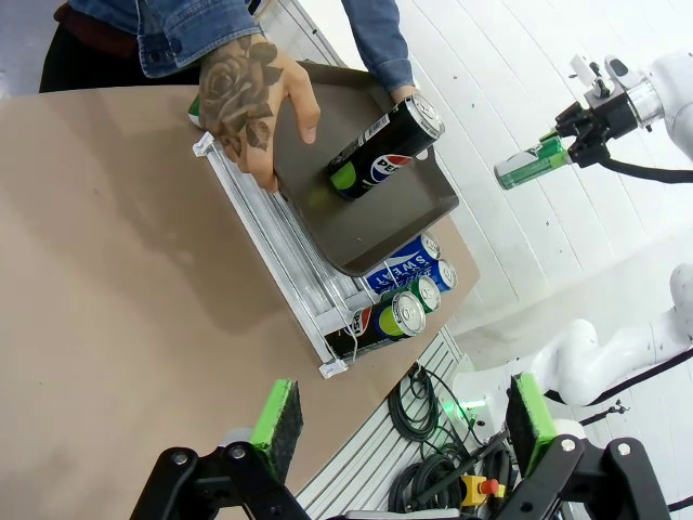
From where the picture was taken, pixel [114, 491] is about 0.28 m away.
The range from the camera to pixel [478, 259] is 2.05 m.
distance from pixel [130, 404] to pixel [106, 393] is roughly 0.03 m
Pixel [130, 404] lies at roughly 0.33 m from the camera.
